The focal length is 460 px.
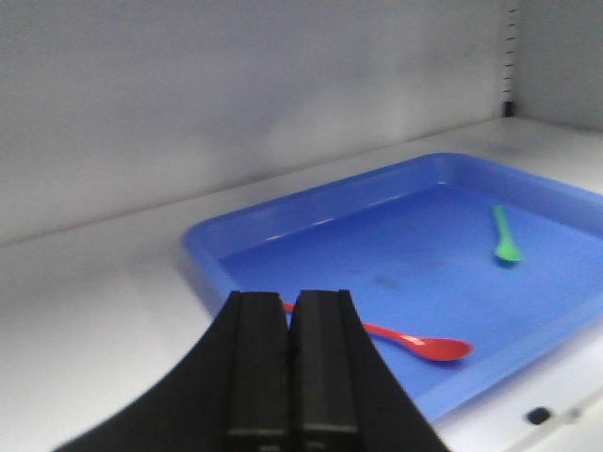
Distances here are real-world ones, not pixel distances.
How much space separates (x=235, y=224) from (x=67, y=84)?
8.76 inches

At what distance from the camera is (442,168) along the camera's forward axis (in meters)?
0.516

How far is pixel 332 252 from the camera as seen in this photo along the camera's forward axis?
1.320ft

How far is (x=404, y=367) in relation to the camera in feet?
0.901

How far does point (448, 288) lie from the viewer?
1.118ft

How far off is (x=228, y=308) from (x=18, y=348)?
29.1 centimetres

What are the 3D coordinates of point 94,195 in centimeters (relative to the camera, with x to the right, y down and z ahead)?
(-21.2, -1.0, 50.8)

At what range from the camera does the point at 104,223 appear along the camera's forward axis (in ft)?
1.671

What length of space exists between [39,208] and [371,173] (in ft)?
1.142

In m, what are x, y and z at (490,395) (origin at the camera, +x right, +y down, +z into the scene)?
(0.107, 0.102, 0.250)

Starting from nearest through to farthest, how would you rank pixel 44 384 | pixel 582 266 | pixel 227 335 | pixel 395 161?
1. pixel 227 335
2. pixel 44 384
3. pixel 582 266
4. pixel 395 161

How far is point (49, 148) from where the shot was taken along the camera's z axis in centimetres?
47.1

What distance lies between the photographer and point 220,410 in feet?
0.238

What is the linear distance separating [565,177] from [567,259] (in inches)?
7.64

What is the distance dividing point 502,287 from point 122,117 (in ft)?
1.303

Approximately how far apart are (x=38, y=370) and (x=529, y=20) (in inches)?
29.38

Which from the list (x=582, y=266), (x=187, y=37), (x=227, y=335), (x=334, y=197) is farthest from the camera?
(x=187, y=37)

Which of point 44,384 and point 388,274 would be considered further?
point 388,274

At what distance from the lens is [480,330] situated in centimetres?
29.7

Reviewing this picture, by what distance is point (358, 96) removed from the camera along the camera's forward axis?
626 mm

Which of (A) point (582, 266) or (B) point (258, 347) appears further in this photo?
(A) point (582, 266)

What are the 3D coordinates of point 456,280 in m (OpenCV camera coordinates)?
(0.125, 0.057, 0.350)

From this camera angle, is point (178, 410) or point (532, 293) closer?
point (178, 410)
